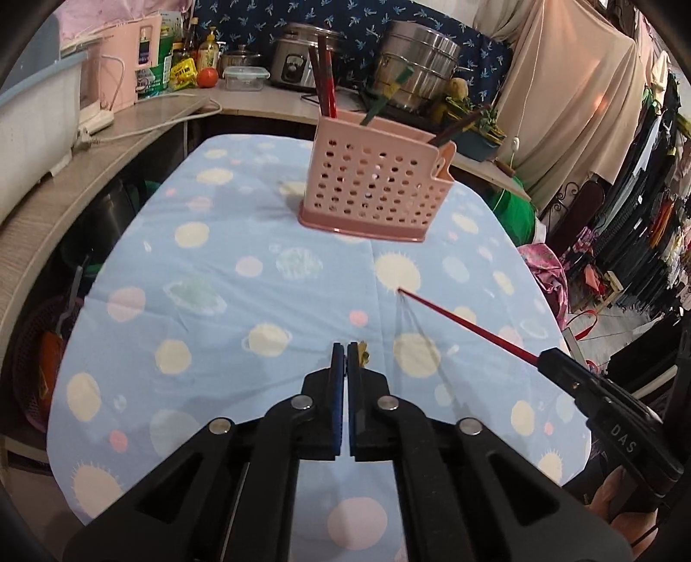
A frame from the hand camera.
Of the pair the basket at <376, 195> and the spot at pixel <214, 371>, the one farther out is the basket at <376, 195>.
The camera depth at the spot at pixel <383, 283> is 12.0 in.
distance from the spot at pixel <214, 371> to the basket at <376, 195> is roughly 10.1 in
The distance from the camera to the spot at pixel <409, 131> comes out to 11.8 in.
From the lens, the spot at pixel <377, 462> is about 7.0 in away.
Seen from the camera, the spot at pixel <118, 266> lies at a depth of 8.6 in.
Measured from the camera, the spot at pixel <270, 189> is 14.7 in away.
